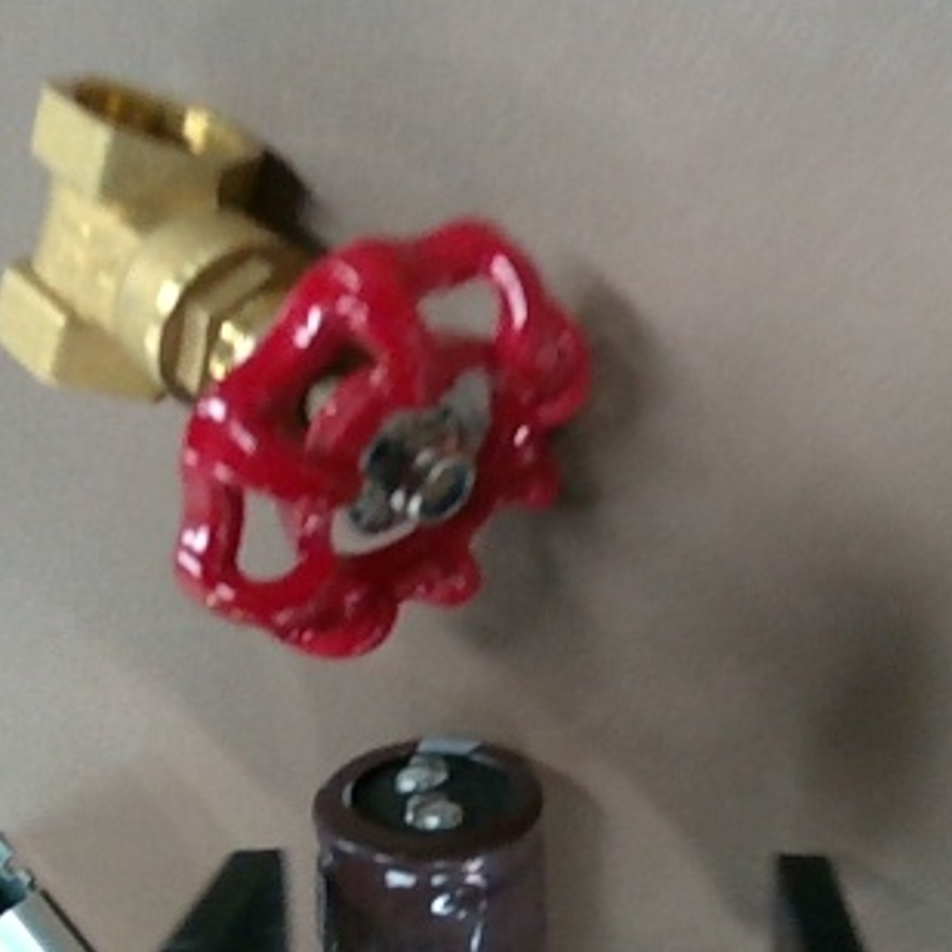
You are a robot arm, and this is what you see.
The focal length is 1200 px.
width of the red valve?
About 46 mm.
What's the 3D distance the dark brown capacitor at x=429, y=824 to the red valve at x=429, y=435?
About 54 mm.
